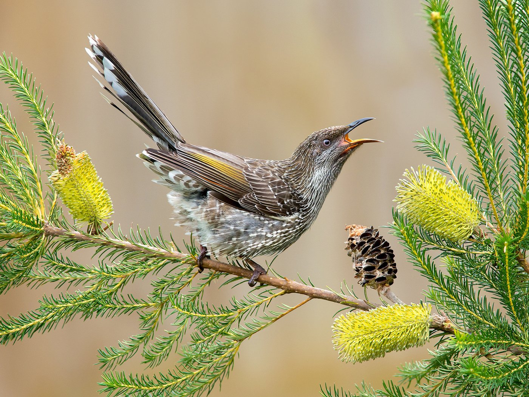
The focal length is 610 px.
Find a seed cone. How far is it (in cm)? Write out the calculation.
Pixel: (371, 256)
Edges: (354, 224), (384, 284)
Span in pixels = √((384 − 354)² + (284 − 224)²) = 67 px
True span ≈ 4.6 cm
Depth = focal length × true span / span in pixels = 610 × 4.6 / 67 = 41.9 cm
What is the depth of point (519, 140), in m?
0.332
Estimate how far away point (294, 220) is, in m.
0.593
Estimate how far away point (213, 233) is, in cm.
57.5
